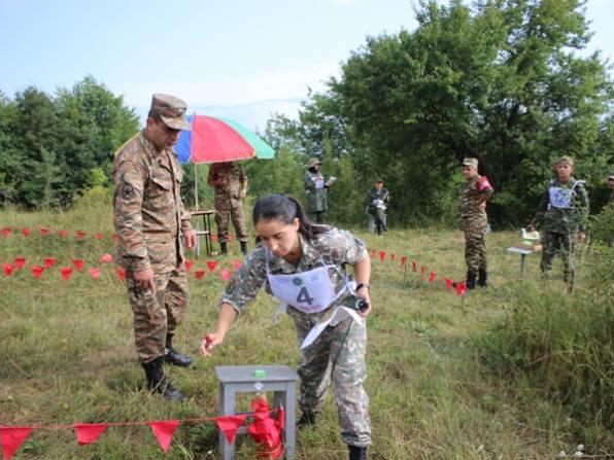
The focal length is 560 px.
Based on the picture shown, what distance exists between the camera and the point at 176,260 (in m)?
3.95

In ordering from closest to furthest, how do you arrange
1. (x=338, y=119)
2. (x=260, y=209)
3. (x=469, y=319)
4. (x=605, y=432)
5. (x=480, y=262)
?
1. (x=260, y=209)
2. (x=605, y=432)
3. (x=469, y=319)
4. (x=480, y=262)
5. (x=338, y=119)

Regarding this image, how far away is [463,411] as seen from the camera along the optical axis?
342 centimetres

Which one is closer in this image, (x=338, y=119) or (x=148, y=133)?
(x=148, y=133)

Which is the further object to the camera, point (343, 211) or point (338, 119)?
point (338, 119)

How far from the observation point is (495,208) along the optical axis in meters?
18.5

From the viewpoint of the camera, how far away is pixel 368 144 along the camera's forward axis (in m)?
20.5

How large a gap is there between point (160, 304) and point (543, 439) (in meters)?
2.49

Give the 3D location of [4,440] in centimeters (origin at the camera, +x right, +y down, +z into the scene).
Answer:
(-136, 95, 250)

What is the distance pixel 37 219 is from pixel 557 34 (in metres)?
15.8

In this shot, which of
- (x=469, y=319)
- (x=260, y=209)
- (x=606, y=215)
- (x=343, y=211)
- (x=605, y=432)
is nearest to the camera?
(x=260, y=209)

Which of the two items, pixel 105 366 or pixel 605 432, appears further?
pixel 105 366

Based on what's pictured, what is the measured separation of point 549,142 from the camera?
17.1 meters

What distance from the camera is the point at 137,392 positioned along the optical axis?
3.60m

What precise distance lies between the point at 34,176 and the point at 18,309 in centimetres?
3057

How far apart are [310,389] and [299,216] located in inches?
43.2

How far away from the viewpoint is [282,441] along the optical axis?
2.94 m

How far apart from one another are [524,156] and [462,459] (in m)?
16.3

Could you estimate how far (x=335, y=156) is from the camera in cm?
3426

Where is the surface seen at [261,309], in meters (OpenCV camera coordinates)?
(-0.48, 0.84, 5.86)

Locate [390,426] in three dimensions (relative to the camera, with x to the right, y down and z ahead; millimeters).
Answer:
(486, 1140, 3229)

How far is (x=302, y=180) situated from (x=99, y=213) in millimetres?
19461

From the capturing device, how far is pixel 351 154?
28279 mm
